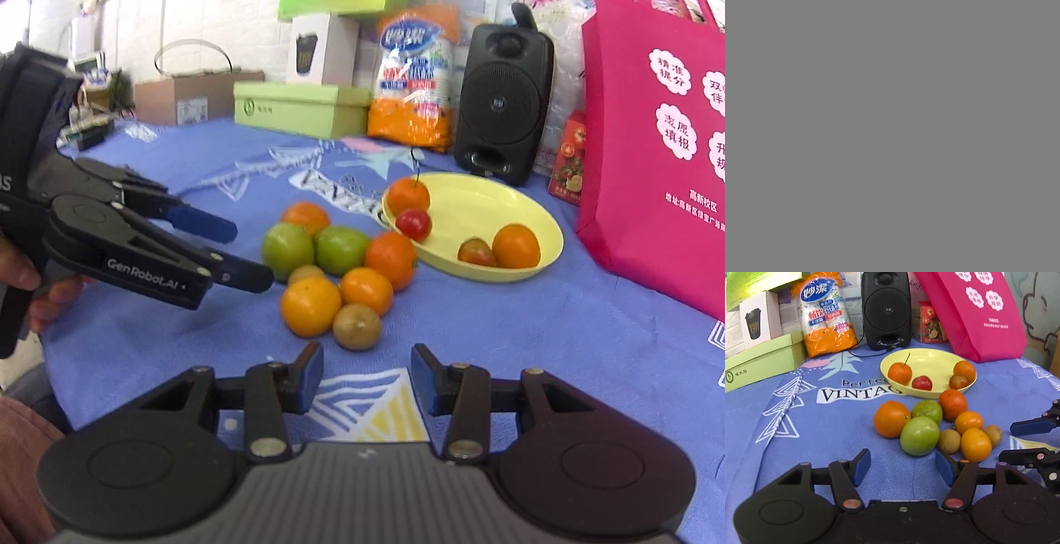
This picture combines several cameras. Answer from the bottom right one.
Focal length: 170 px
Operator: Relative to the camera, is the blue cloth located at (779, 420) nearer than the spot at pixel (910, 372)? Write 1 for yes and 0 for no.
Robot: 1
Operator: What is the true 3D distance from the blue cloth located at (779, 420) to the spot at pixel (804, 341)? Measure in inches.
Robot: Approx. 11.6 inches.
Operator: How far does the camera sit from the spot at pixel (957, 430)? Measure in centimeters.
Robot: Approx. 18.9 centimeters.
